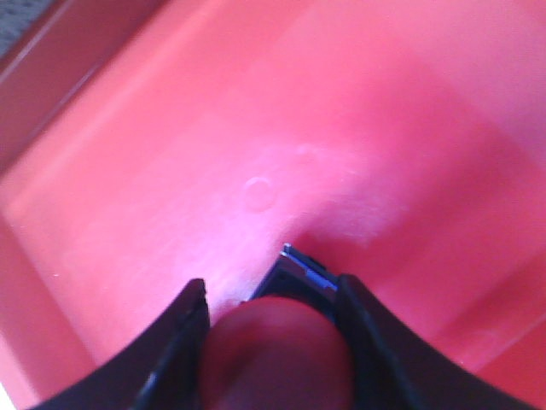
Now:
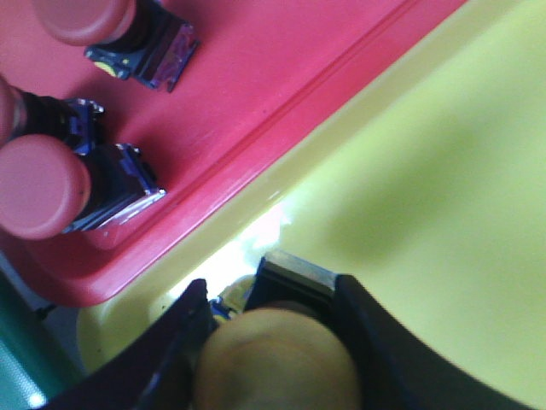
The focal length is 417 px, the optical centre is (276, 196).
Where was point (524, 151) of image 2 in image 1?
out of view
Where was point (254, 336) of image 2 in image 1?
moved
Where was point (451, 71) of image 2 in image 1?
out of view
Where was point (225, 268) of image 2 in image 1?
out of view
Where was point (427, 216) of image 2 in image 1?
out of view
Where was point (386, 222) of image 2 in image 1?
out of view
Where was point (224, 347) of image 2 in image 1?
moved
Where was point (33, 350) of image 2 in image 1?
out of view
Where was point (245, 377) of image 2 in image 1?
moved
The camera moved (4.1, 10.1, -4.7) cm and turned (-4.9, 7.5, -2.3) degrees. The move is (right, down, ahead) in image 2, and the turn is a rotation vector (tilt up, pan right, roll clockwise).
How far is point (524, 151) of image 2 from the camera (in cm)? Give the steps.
Match in image 1: out of view, so can't triangulate
Depth ≈ 20.4 cm
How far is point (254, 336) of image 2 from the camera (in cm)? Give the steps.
Match in image 1: it moved, so can't triangulate
Depth ≈ 8.8 cm
